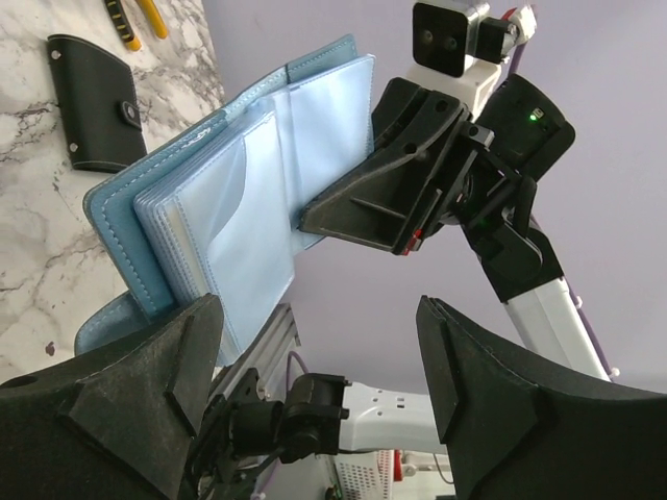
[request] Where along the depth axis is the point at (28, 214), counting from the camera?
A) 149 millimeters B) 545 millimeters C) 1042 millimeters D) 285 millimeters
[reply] D
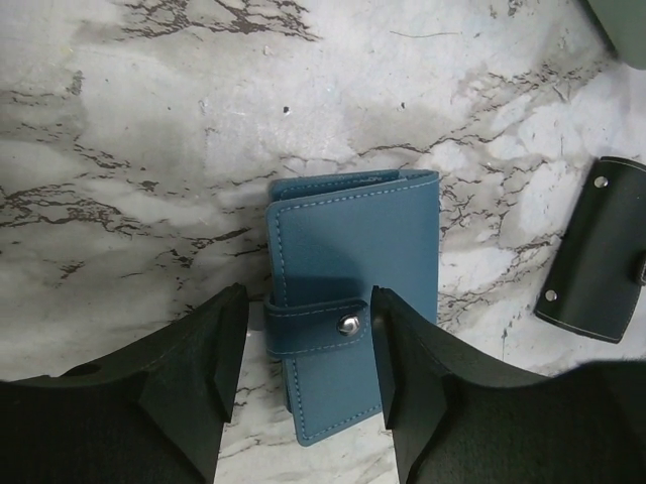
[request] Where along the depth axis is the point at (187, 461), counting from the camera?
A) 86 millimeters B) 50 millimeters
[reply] A
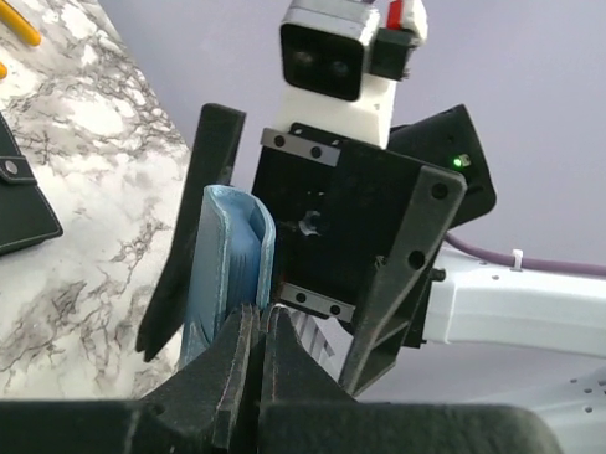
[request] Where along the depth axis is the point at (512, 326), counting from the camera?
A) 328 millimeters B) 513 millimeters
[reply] A
